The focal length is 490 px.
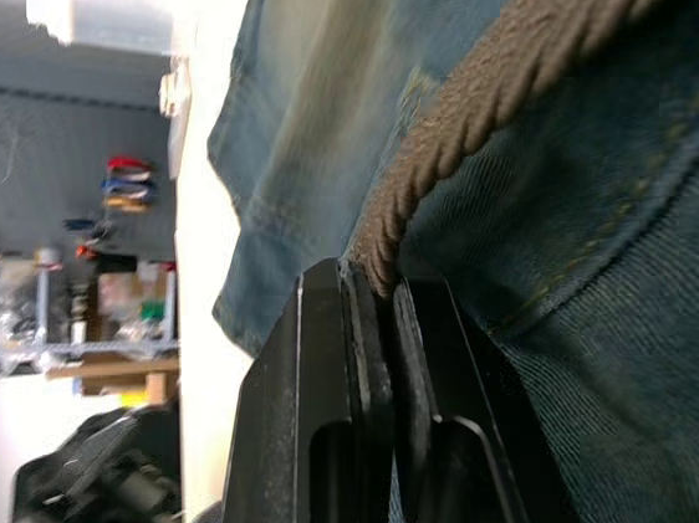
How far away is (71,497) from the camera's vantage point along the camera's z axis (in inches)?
8.60

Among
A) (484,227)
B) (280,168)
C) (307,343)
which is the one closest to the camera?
(307,343)

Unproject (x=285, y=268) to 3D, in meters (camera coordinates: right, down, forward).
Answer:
(-0.026, 0.003, 0.200)

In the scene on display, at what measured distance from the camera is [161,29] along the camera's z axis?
532 millimetres

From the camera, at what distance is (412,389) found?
6.2 cm

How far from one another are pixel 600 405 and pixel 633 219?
0.031 meters

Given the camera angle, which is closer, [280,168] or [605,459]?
[605,459]

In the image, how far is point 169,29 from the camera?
1.762 feet

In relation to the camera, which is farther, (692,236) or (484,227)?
(484,227)

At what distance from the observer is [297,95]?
7.03 inches

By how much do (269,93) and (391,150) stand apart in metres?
0.157

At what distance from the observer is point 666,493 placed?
72 mm

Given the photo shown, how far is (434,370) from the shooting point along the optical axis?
6.2cm

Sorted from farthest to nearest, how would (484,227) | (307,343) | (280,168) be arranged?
(280,168), (484,227), (307,343)

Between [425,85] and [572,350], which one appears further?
[425,85]

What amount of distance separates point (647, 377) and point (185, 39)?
0.592 m

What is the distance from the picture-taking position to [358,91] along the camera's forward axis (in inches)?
6.06

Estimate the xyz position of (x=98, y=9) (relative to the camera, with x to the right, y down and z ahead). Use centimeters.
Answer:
(-26.2, -26.4, 49.7)

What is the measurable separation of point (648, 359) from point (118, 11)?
0.593 metres

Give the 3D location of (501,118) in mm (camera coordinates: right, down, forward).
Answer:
(22, -21, 70)

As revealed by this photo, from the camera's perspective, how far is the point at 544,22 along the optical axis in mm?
63

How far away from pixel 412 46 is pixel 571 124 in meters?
0.064
